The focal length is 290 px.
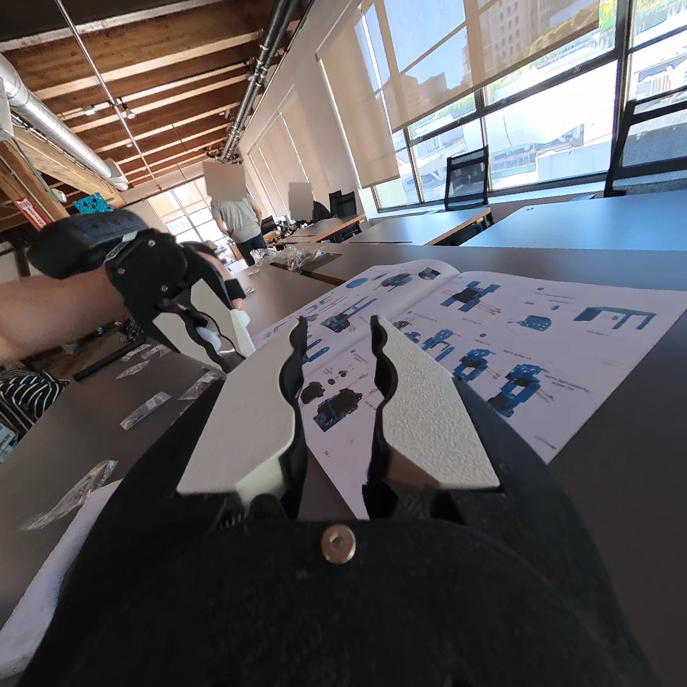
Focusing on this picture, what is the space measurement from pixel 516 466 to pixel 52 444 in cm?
58.4

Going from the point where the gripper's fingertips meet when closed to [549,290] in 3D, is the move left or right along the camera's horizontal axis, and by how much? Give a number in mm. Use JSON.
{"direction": "right", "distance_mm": 203}

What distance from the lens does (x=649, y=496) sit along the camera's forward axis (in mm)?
129

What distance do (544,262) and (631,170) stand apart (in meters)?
1.993

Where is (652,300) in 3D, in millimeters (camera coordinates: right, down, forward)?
(240, -34, 224)

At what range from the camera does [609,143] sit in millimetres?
2450

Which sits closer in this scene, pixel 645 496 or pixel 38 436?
pixel 645 496

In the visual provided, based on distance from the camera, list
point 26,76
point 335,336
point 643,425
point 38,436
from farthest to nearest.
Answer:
point 26,76, point 38,436, point 335,336, point 643,425

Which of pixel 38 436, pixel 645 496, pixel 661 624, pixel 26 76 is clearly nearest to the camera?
pixel 661 624

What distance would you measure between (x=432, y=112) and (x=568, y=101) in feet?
4.813

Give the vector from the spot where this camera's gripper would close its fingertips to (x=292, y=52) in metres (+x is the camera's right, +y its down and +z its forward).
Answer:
(-0.826, -4.682, 4.491)

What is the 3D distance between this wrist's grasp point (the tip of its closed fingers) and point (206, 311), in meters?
0.188

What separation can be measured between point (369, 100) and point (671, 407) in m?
5.279

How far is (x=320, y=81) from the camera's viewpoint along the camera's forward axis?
4554mm

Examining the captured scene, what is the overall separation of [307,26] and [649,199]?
5.178m

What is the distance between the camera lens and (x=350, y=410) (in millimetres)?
244

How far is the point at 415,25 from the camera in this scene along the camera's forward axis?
314.0cm

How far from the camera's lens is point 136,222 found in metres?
0.264

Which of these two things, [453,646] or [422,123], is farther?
[422,123]

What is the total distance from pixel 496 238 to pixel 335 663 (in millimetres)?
1745

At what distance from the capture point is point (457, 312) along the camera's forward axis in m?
0.305

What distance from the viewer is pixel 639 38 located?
203.7cm

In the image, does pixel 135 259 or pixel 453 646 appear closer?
pixel 453 646

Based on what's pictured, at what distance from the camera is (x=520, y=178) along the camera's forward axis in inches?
125.15

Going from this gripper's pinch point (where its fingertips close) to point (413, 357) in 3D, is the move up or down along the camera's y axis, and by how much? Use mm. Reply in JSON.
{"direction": "down", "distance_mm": 18}

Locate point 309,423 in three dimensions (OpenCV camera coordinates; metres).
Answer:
(-0.029, 0.069, 0.248)

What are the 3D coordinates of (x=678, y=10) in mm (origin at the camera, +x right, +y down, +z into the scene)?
(2161, -2152, 1861)
